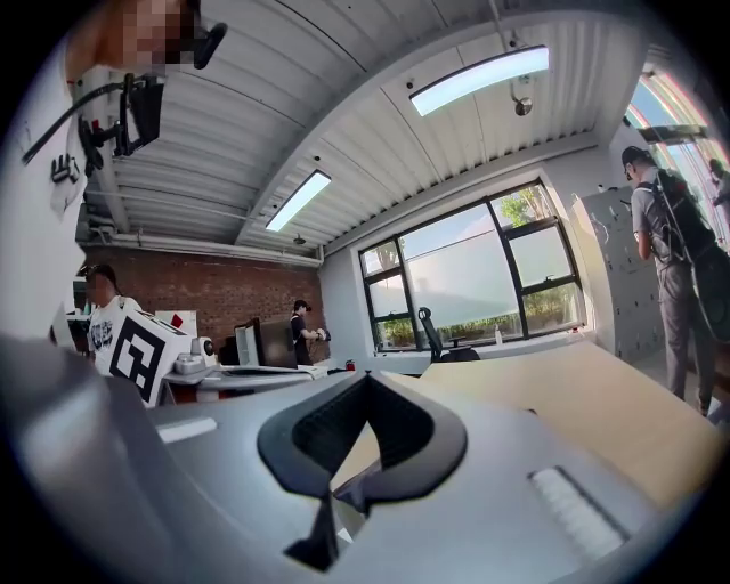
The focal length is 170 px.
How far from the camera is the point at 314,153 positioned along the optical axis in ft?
4.853

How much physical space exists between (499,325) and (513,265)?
892 millimetres

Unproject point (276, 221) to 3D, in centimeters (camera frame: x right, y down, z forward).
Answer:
(-119.8, -82.5, 194.5)

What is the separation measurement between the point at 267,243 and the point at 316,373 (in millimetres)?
2819

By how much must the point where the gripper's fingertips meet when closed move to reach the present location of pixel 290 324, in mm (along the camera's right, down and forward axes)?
(-683, 273, 1265)

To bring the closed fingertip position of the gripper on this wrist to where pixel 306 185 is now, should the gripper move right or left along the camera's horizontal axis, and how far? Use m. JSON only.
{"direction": "left", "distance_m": 0.634}

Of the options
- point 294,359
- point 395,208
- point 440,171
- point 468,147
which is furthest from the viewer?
point 395,208

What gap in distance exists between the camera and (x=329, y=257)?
3.831m

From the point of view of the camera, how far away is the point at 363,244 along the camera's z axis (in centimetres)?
336.8

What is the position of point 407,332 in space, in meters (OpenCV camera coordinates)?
(0.669, 0.830, 2.999)

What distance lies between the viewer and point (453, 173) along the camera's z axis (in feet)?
6.804

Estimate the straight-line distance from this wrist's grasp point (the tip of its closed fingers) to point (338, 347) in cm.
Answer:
375.0

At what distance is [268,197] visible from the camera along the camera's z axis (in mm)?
1695

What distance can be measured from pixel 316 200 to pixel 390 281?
1.891 m

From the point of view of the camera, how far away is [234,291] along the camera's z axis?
2452 mm

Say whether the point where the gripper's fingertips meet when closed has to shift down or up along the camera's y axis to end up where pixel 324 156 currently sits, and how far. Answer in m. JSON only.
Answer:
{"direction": "up", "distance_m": 1.452}

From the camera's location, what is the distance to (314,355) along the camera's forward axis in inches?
132.44

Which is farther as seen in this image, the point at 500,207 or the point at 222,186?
the point at 500,207

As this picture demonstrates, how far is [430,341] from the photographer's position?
1.877m

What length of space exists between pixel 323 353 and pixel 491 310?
130.55 inches

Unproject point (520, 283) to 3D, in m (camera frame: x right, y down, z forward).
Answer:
(2.065, -0.043, 1.919)

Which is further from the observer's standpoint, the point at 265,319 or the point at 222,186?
the point at 265,319

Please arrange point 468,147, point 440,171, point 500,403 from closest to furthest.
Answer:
point 500,403 < point 468,147 < point 440,171

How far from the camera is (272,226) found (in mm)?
2011

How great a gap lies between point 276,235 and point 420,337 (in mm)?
3156

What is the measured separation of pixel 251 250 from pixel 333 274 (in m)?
1.735
